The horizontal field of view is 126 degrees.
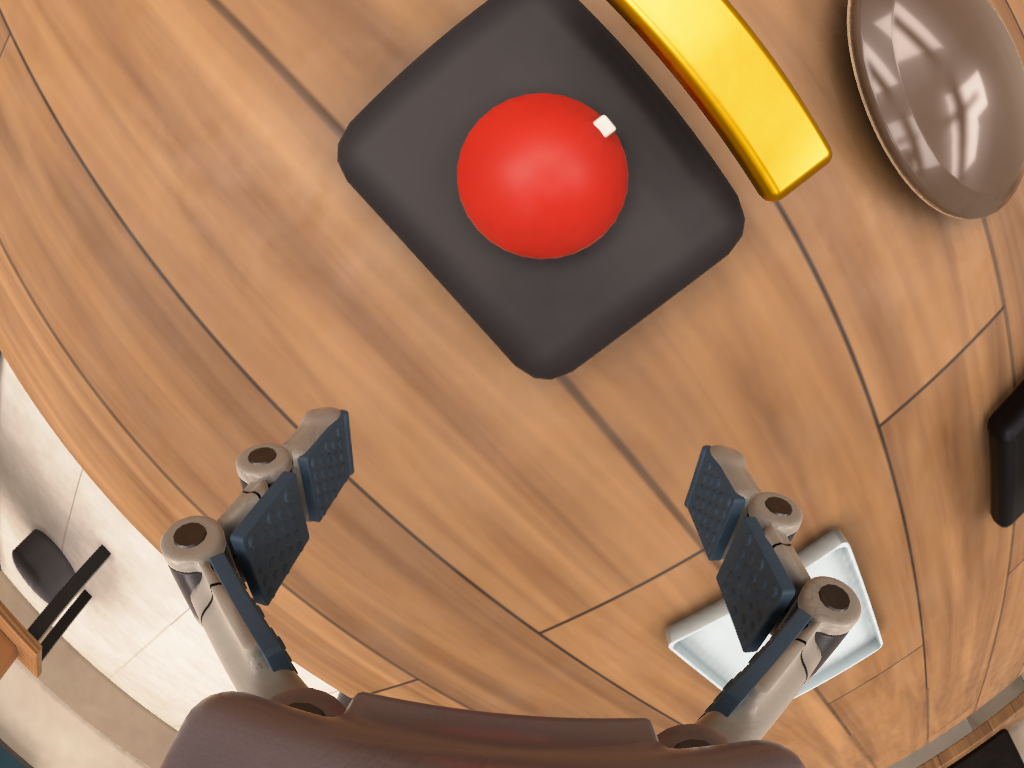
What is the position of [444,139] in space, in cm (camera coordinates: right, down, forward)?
(-2.2, -7.9, 13.6)

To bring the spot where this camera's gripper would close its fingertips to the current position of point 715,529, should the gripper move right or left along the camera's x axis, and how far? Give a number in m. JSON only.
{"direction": "right", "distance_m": 0.052}

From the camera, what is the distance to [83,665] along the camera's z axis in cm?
251.6

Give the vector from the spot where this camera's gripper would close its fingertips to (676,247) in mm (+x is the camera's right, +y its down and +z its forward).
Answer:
(52, -69, 8)

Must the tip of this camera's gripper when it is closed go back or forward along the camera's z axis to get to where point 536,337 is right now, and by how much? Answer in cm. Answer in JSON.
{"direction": "forward", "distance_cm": 2.4}

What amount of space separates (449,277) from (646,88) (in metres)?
0.094

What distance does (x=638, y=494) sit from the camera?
0.241m

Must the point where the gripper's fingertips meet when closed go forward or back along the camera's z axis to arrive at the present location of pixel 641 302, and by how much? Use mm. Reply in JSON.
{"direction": "forward", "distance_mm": 18}

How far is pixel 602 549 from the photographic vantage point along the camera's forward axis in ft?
0.848

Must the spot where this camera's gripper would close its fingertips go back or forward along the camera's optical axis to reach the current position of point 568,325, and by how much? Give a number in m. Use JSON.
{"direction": "forward", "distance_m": 0.022}

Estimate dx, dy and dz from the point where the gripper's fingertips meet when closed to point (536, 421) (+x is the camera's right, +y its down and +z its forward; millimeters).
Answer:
(9, -4, 88)

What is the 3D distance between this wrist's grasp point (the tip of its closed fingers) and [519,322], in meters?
0.049

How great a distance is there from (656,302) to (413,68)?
119 mm

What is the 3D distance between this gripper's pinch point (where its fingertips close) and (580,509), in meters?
0.123

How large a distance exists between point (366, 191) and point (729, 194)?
0.417ft

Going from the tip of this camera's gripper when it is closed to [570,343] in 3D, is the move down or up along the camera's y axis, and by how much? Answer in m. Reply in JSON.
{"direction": "up", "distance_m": 0.037}

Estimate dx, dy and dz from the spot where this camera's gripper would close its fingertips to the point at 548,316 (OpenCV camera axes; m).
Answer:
(0.009, -0.046, 0.021)

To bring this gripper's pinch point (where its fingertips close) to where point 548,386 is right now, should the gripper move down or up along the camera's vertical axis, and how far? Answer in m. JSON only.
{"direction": "up", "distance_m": 0.022}

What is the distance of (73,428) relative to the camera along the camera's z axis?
0.261 m

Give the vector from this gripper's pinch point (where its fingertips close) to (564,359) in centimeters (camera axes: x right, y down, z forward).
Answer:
(1.6, -3.2, 2.9)
